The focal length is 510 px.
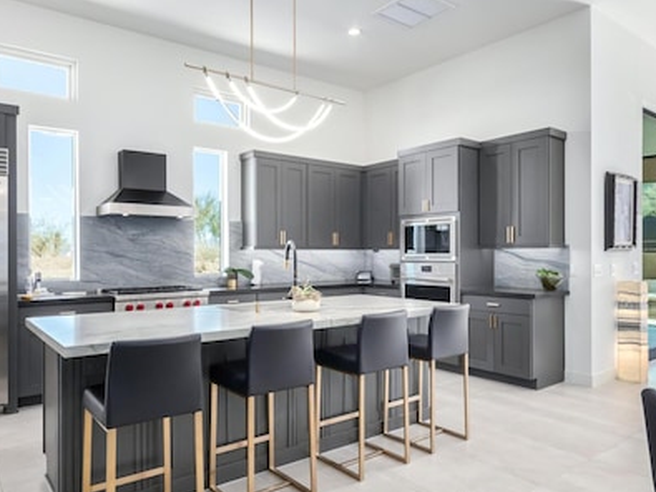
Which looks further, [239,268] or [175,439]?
[239,268]

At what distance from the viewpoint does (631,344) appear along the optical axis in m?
5.19

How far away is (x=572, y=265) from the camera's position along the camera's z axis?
5161 millimetres

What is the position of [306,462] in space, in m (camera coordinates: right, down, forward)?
(-0.14, 1.36, 3.18)

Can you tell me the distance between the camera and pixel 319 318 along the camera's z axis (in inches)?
119

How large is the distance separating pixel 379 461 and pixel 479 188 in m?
3.49

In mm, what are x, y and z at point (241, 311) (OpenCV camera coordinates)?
(-576, 433, 3347)

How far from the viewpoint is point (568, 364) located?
5182mm

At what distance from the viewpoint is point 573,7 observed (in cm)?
501

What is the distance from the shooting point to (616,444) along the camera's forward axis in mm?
3526

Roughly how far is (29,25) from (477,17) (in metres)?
4.37

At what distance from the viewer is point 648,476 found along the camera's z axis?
3.04 m

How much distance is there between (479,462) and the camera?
3.19 metres

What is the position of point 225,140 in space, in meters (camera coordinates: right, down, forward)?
(-1.25, -1.27, 6.08)

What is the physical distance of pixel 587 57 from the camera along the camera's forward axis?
16.5 feet

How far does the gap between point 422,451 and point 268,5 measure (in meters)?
4.12

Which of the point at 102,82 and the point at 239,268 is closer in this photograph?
the point at 102,82

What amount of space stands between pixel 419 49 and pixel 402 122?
1164 millimetres

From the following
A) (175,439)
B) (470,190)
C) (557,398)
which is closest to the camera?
(175,439)

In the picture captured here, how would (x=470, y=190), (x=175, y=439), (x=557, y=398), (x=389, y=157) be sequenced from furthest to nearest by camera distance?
(x=389, y=157), (x=470, y=190), (x=557, y=398), (x=175, y=439)

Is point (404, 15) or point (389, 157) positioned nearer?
point (404, 15)

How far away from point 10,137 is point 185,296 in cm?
201

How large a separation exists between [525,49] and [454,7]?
1087 mm
